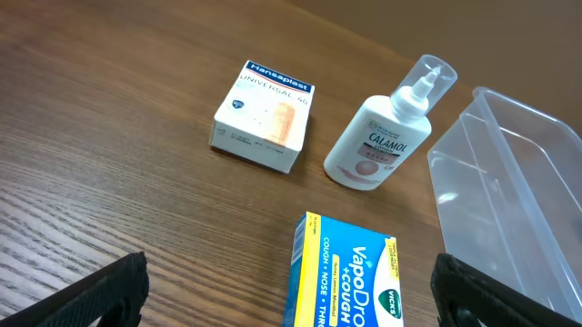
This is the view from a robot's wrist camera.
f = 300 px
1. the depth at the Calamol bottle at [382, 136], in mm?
About 244 mm.
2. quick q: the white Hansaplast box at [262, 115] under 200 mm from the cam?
No.
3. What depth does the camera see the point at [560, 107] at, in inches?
About 22.6 in.
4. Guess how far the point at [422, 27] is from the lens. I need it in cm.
About 53.7 cm.
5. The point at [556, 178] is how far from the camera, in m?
About 0.326 m.
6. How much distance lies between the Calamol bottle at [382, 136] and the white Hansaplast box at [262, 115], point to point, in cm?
About 10.6 cm.
